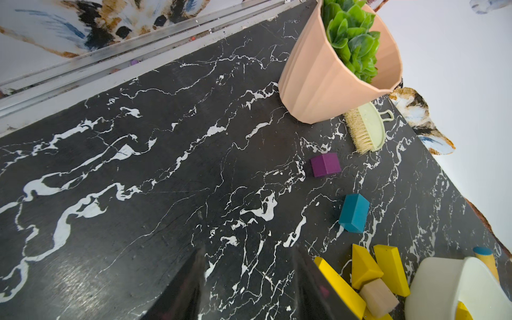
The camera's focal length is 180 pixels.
Input: Verify: TCP axis passes within 5 centimeters of the plant pot near 327,83. Answer yes or no.
Output: No
